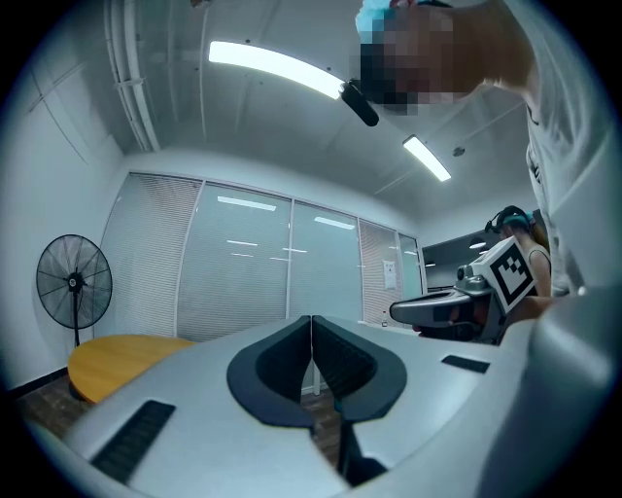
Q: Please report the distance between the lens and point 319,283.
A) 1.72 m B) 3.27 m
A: A)
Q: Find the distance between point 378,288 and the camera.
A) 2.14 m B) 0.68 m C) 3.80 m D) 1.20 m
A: A)
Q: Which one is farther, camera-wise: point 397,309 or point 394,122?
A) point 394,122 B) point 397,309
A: A)
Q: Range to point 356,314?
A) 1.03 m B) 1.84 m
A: B)
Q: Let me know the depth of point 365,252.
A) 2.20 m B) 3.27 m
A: A)
